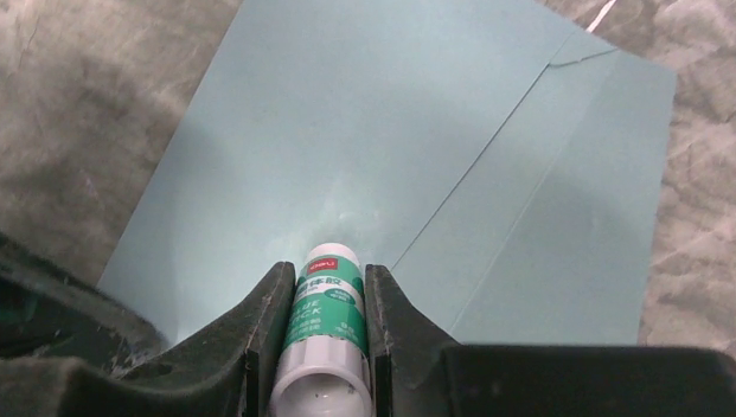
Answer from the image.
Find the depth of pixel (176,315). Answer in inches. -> It's 6.8 inches away.
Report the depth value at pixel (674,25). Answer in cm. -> Around 16.3 centimeters.
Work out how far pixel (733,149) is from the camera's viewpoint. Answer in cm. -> 16.5 centimeters.
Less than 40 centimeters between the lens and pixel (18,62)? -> yes
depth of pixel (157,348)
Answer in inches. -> It's roughly 6.5 inches from the lens.
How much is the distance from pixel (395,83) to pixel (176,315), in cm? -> ~10.6 centimeters
